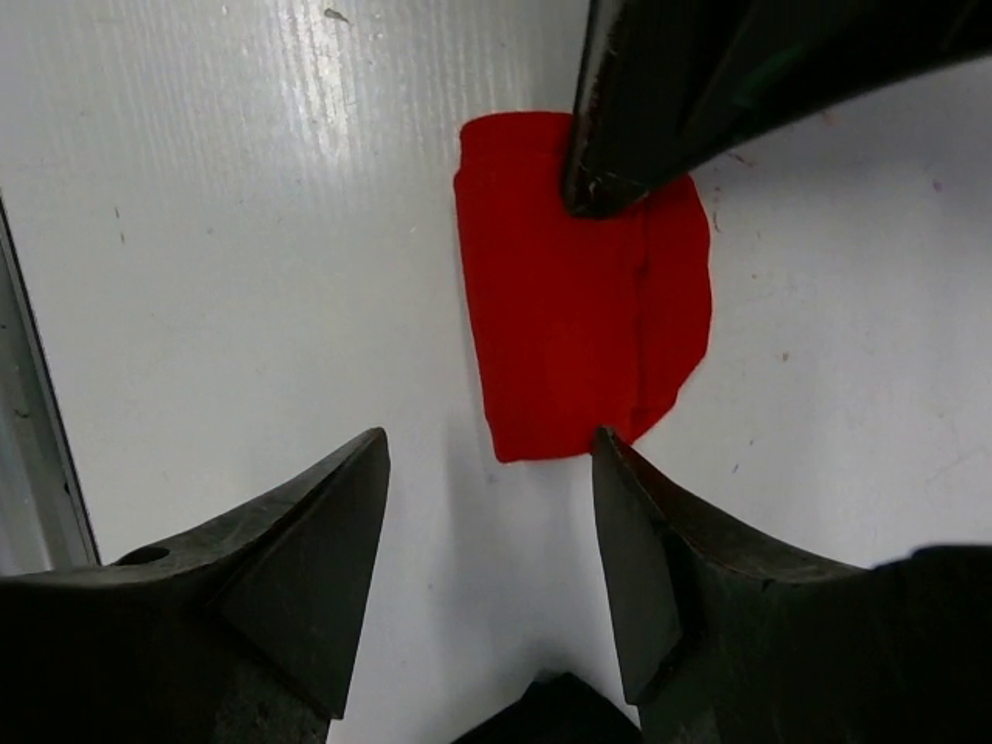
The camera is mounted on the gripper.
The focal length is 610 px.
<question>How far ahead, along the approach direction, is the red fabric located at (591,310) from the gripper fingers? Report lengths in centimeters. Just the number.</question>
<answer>3.4</answer>
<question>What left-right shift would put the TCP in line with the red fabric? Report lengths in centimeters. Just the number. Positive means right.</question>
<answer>+2.7</answer>
